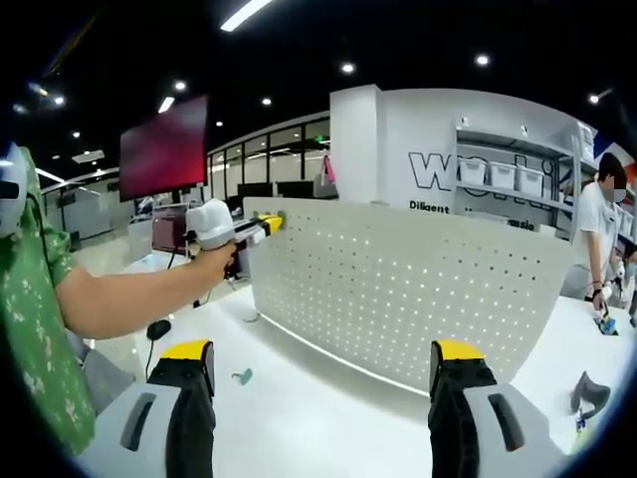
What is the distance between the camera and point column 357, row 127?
Around 239.7 centimeters
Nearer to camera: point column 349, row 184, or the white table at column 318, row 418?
The white table at column 318, row 418
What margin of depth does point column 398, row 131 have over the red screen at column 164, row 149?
Around 177.0 centimeters
